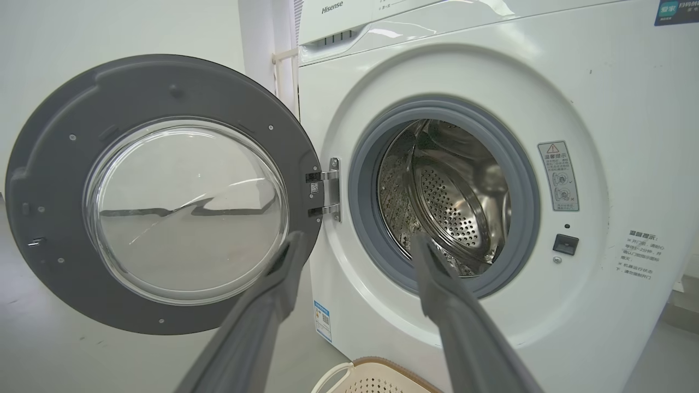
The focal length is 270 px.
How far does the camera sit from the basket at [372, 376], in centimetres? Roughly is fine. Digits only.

53

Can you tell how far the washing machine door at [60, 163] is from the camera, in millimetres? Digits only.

326

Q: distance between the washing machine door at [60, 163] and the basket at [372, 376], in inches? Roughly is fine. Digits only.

24

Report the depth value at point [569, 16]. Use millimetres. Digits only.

250

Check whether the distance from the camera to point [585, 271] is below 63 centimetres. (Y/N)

Y

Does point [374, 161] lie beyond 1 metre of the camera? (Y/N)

N

